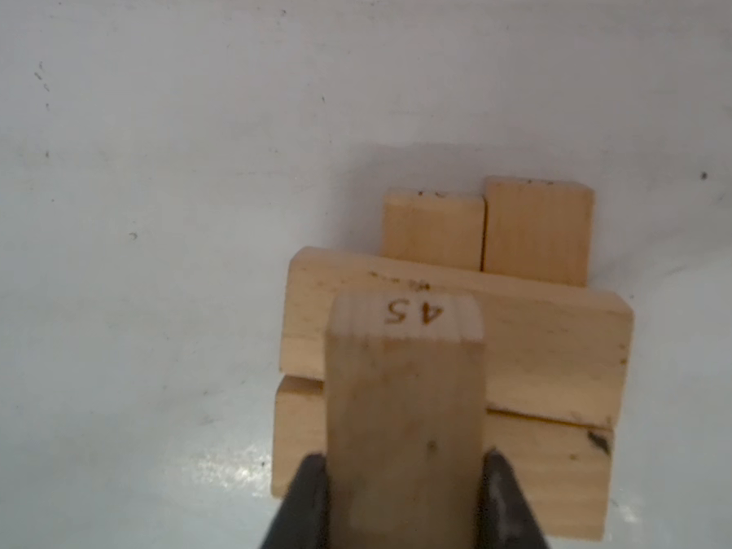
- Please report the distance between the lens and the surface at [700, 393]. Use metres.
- It's roughly 0.145 meters from the lens.
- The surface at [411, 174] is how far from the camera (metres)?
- Maybe 0.142 meters.
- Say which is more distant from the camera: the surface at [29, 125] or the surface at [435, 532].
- That's the surface at [29, 125].
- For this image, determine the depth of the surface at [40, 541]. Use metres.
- The surface at [40, 541] sits about 0.188 meters away.
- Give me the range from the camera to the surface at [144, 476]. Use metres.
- I'd say 0.177 meters.
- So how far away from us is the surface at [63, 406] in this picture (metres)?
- Looks like 0.175 meters.
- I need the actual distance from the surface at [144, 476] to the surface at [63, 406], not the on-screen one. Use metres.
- Approximately 0.030 meters.
